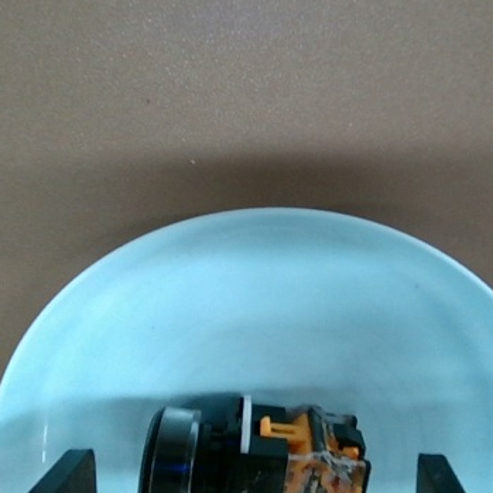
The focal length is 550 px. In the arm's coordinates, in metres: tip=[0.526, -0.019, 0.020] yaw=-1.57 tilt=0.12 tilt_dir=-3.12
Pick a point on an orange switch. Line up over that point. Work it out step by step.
Orange switch: pixel (259, 480)
Spot straight below the gripper: (261, 466)
Gap right in the picture ≈ 0.000 m
Gap up in the picture ≈ 0.000 m
Picture right, in the arm's axes = (cos(yaw), sin(yaw)) = (cos(-1.57), sin(-1.57)) = (0.001, -1.000)
Picture up, in the arm's axes = (-sin(yaw), cos(yaw)) = (1.000, 0.001)
Move = gap right × picture right + gap up × picture up = 0.000 × (0.001, -1.000) + 0.000 × (1.000, 0.001) = (0.000, 0.000) m
New position = tip + move = (0.526, -0.019) + (0.000, 0.000) = (0.526, -0.019) m
Distance to move = √(0.000² + 0.000²) = 0.000 m
Lined up already (within 0.02 m)? 0.000 < 0.02, so yes
